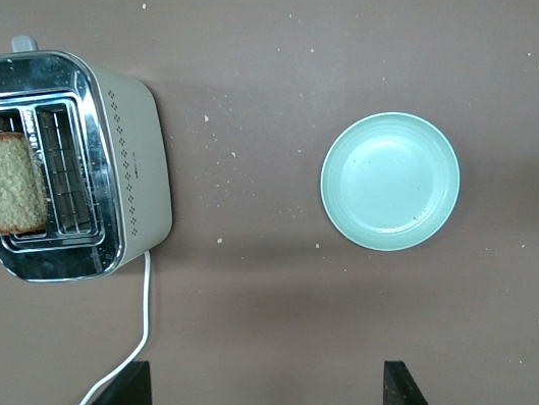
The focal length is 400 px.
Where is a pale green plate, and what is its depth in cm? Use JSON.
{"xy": [390, 181], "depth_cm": 58.1}
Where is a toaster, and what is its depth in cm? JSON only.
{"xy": [76, 164], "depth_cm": 43.4}
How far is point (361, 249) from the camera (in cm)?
60.8
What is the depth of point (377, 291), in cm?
61.8
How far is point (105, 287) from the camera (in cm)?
63.7
